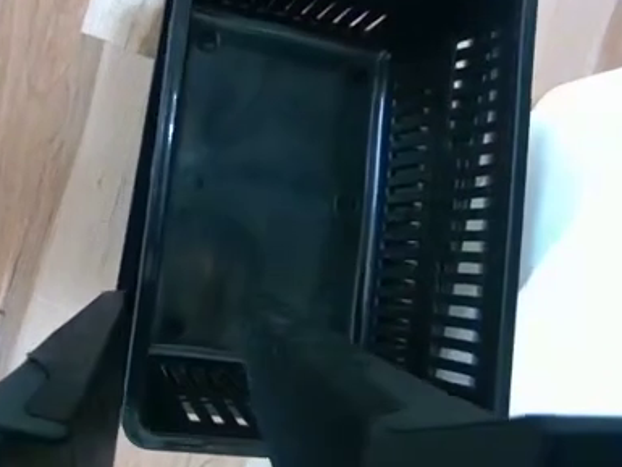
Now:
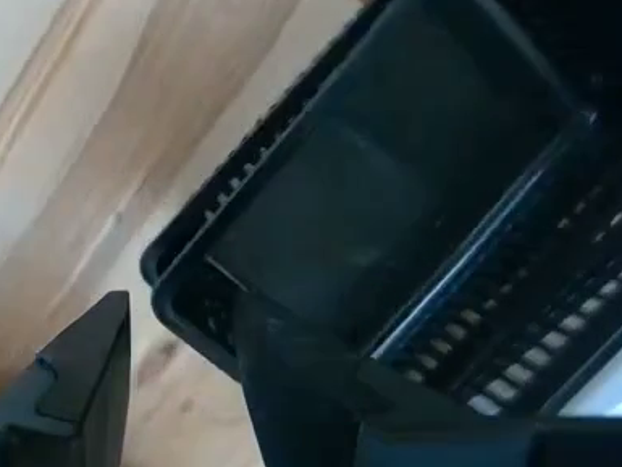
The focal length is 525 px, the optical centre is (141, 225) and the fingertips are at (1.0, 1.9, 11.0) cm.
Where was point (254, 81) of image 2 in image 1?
[84, 150]
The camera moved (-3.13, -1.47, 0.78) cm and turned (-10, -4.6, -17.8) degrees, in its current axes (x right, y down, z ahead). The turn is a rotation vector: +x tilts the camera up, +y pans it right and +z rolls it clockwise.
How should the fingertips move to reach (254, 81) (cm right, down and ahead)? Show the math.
Same point in image 1: (84, 150)
Lens distortion: small
With the camera's turn undone = (84, 150) rotated by (10, 4.6, 17.8) degrees = (165, 47)
Parallax in x = 165 - 254 = -89 px
Pixels from centre = 165 - 141 = 24 px
Depth = (focal length * move right - pixels from centre * move ahead) / parallax = (525 * (-3.13) - 24 * 0.78) / (-89) = (-1643.25 - 18.72) / (-89) = -1661.97 / (-89) = 18.7 cm
Right of the camera = (x - centre x) * depth / focal length = (254 - 141) * 18.7 / 525 = 4.0 cm
Down from the camera = (y - centre y) * depth / focal length = (81 - 225) * 18.7 / 525 = -5.1 cm
From the fingertips = (right, down, depth) - fingertips = (4.0, -5.1, 18.7) - (1.0, 1.9, 11.0) = (3.0, -7.0, 7.7) cm
Between the fingers? no
